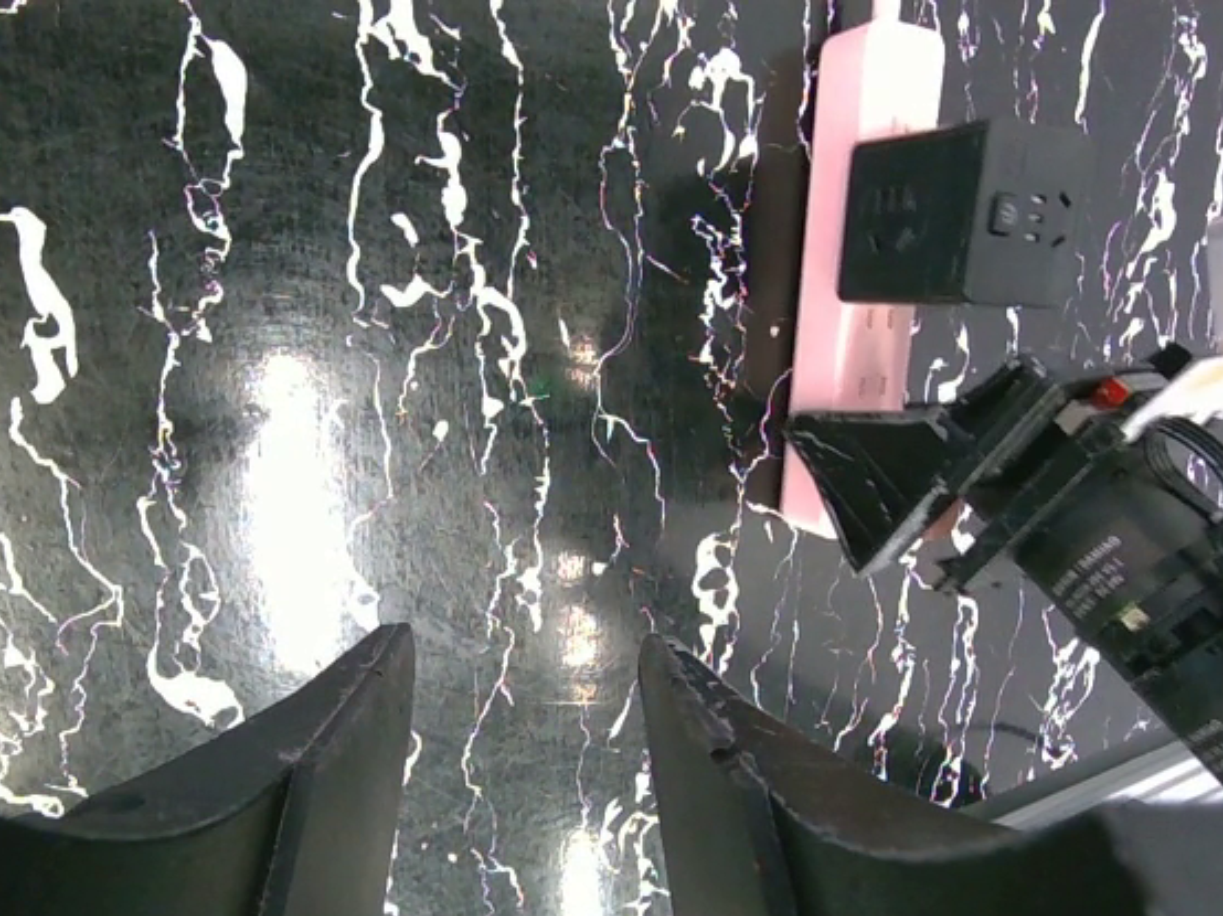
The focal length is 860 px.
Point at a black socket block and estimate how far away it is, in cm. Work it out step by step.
Location: (965, 210)
Edge pixels: (965, 300), (969, 123)
Apparent span = sqrt((969 - 965)^2 + (300 - 123)^2) = 177 px
Real span ≈ 5.7 cm
Distance = focal length * real span / apparent span = 860 * 5.7 / 177 = 27.7 cm
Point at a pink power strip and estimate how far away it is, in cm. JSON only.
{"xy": [881, 67], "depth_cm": 32.3}
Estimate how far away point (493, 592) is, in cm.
33.1
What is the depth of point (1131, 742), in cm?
61.0
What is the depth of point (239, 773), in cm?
8.3
